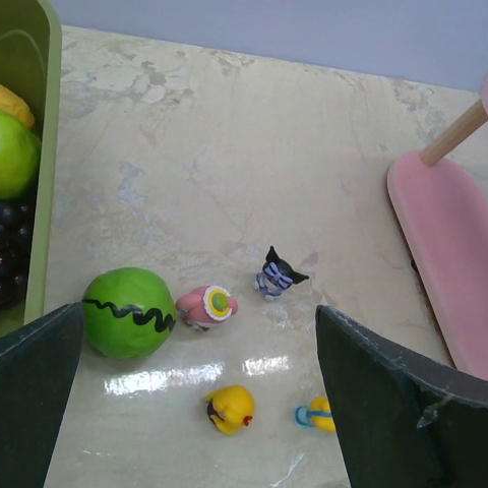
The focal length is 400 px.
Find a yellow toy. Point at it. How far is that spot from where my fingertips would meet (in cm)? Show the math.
Where the fingertips would meet: pixel (198, 313), depth ~ 14.8 cm
Yellow toy: pixel (230, 407), depth ~ 33.1 cm
Forward = object depth - fingertip depth = 33.1 - 14.8 = 18.3 cm
Right of the fingertips ~ 1.7 cm
Down from the fingertips ~ 10.9 cm
Straight-line distance = sqrt(forward**2 + right**2 + down**2) = sqrt(18.3**2 + 1.7**2 + 10.9**2) = 21.4 cm
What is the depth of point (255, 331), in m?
0.427
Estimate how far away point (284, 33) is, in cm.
62.7
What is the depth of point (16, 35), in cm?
34.8
